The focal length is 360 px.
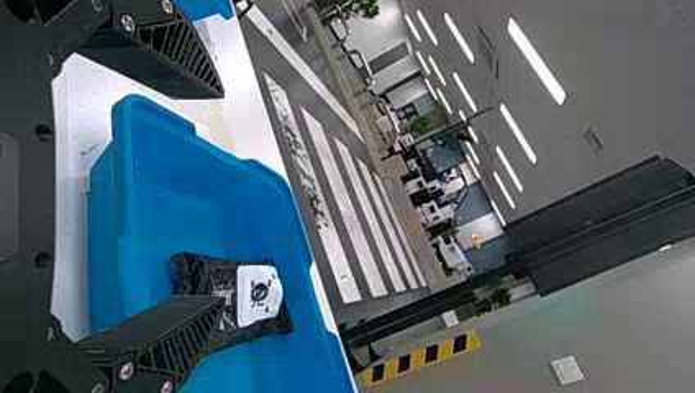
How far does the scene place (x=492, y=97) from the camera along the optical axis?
6.528m

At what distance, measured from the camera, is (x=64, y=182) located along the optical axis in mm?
280

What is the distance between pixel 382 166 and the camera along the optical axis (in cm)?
766.5

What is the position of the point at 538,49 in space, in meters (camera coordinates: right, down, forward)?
(2.188, -1.714, 4.168)

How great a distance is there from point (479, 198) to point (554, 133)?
16.159 ft

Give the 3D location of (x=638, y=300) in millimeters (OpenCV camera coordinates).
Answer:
(1543, 573, 1907)

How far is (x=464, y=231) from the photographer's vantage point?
32.206 feet

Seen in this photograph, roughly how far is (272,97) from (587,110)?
3.262m

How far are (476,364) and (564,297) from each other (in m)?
0.654

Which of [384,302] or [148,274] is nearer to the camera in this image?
[148,274]

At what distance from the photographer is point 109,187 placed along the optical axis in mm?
252

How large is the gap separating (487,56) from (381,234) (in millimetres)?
3500

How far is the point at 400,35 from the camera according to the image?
810.9 cm

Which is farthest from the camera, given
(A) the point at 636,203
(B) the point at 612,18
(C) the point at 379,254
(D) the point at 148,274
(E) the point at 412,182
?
(E) the point at 412,182

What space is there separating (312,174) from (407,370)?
1.845 m

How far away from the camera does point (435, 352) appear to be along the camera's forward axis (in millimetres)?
2230

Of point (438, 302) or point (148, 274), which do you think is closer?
point (148, 274)

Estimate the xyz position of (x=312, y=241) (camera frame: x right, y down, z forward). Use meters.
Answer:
(-0.299, 0.344, 2.620)

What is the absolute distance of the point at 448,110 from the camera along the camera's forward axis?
8311mm

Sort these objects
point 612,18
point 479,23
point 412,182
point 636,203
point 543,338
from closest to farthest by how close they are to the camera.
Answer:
point 636,203
point 543,338
point 612,18
point 479,23
point 412,182

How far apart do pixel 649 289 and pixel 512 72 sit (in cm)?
420.5

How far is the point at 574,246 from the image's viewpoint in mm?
1434

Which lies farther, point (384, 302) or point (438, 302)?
point (384, 302)
